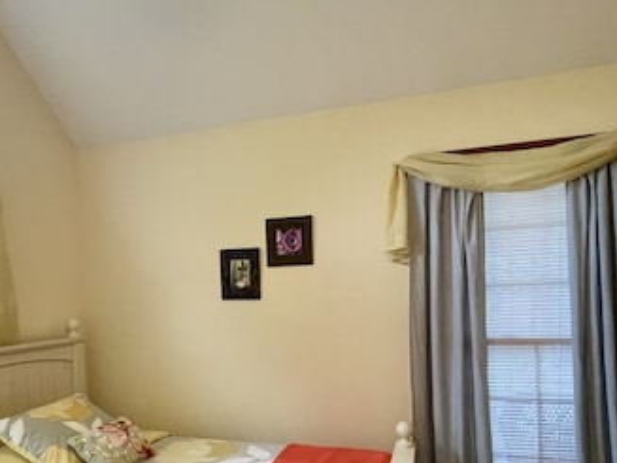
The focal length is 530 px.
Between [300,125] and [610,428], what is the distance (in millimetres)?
2214

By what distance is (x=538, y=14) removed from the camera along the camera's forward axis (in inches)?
104

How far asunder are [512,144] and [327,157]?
94 cm

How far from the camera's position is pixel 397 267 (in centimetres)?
289

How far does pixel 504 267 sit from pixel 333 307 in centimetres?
91

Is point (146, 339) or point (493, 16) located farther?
point (146, 339)

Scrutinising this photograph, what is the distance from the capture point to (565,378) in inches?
105

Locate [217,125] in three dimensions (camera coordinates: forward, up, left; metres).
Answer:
(3.28, 0.61, 0.55)

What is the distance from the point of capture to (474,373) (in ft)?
8.76

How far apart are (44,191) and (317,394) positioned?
2.06 m

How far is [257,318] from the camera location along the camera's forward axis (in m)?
3.08

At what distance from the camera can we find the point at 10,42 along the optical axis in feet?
10.1

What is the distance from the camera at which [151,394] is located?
323 cm

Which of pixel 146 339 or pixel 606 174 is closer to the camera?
pixel 606 174

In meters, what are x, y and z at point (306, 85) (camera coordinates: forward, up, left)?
(3.02, 0.76, 0.02)

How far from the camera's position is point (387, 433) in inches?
111

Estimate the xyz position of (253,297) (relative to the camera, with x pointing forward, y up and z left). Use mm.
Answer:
(3093, -402, 331)

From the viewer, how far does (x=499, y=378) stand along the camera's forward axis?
275 centimetres

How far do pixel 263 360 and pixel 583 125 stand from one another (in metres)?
2.04

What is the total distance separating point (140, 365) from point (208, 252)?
0.87 meters
